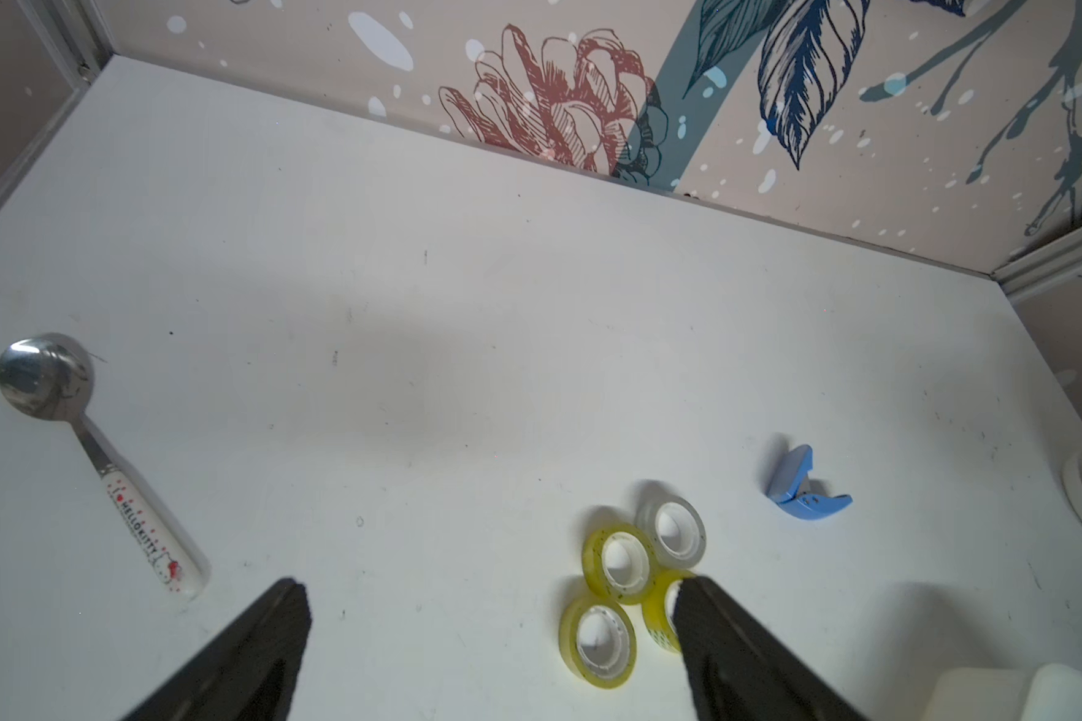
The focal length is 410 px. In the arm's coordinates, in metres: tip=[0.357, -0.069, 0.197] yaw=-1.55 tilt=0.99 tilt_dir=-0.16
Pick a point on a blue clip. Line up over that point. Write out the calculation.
Blue clip: pixel (806, 492)
Going straight down, the gripper lands at: (418, 599)
Gap right in the picture ≈ 0.309 m
Gap up in the picture ≈ 0.073 m
Picture right, in the arm's axes = (cos(yaw), sin(yaw)) = (cos(-1.55), sin(-1.55)) = (0.021, -1.000)
Picture up, in the arm's axes = (-sin(yaw), cos(yaw)) = (1.000, 0.021)
Move = gap right · picture right + gap up · picture up = 0.309 · (0.021, -1.000) + 0.073 · (1.000, 0.021) = (0.079, -0.307) m
New position = tip + move = (0.357, -0.069) + (0.079, -0.307) = (0.436, -0.376) m
Length of the move = √(0.079² + (-0.307)²) = 0.317 m
Lined up before moving (within 0.02 m)? 0.317 ≥ 0.02, so no
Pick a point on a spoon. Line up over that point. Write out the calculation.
Spoon: pixel (105, 465)
Going straight down, the gripper lands at: (418, 599)
Gap right in the picture ≈ -0.187 m
Gap up in the picture ≈ 0.064 m
Picture right, in the arm's axes = (cos(yaw), sin(yaw)) = (cos(-1.55), sin(-1.55)) = (0.021, -1.000)
Picture up, in the arm's axes = (-sin(yaw), cos(yaw)) = (1.000, 0.021)
Move = gap right · picture right + gap up · picture up = -0.187 · (0.021, -1.000) + 0.064 · (1.000, 0.021) = (0.060, 0.188) m
New position = tip + move = (0.357, -0.069) + (0.060, 0.188) = (0.417, 0.119) m
Length of the move = √(0.060² + 0.188²) = 0.197 m
Lined up before moving (within 0.02 m)? 0.197 ≥ 0.02, so no
